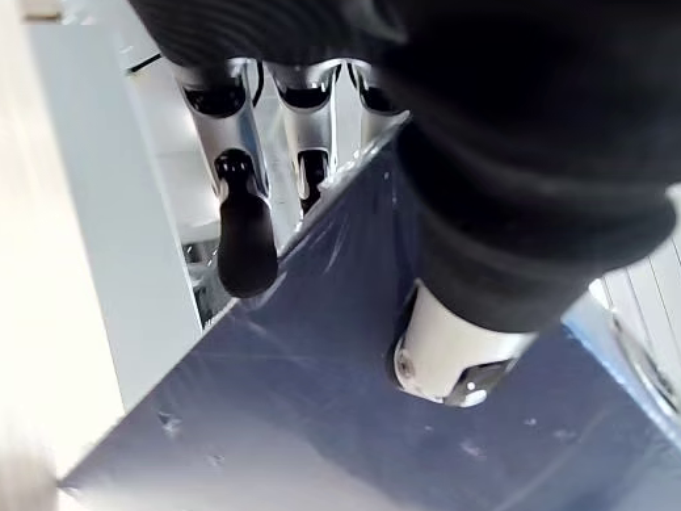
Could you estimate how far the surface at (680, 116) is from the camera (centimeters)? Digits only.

3.6

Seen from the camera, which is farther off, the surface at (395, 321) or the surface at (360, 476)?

surface at (360, 476)

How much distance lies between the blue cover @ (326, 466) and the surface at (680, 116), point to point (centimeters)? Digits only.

13.4

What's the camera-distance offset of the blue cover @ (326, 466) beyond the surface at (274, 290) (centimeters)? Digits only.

2.9

